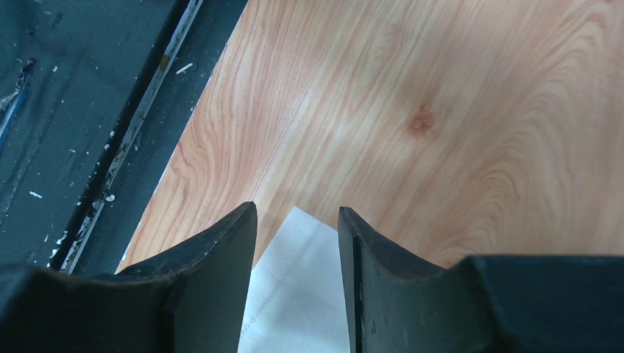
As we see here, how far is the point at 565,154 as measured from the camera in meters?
0.154

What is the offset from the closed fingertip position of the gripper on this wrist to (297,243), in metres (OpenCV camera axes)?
(0.000, 0.019, 0.018)

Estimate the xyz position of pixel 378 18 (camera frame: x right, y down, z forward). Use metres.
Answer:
(0.037, -0.083, 0.167)

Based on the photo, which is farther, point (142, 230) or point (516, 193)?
point (142, 230)

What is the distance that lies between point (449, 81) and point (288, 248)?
12.1 centimetres

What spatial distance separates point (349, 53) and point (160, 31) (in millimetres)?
111

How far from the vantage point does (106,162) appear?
0.188m

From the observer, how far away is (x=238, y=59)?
175mm

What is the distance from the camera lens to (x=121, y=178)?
7.86 inches

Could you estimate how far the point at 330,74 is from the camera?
16.9 centimetres

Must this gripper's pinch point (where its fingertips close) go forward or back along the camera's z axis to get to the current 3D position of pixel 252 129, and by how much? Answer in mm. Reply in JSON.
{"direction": "forward", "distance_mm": 24}

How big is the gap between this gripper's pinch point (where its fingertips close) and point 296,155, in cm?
3.5

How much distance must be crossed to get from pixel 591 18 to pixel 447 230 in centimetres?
12.6

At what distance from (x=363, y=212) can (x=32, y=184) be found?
7.70 inches

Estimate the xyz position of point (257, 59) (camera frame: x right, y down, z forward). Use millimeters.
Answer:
(-29, -64, 174)

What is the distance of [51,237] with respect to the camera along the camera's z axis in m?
0.185

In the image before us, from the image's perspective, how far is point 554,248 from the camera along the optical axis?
0.153 meters

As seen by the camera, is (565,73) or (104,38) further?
(104,38)

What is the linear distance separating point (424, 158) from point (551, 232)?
2.77 inches

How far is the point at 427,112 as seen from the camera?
162 millimetres

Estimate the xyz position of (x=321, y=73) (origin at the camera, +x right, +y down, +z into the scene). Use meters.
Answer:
(0.007, -0.054, 0.170)

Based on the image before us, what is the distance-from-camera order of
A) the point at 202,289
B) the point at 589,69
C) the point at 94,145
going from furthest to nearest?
the point at 94,145 > the point at 589,69 > the point at 202,289

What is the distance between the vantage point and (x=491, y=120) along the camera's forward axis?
0.158 metres

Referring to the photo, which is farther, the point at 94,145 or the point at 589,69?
the point at 94,145

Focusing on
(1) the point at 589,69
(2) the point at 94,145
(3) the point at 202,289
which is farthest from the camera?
(2) the point at 94,145

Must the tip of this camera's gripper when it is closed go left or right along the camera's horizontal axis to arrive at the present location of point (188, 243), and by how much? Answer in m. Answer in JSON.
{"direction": "left", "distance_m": 0.031}

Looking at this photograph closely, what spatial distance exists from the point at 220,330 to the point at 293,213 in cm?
8.6
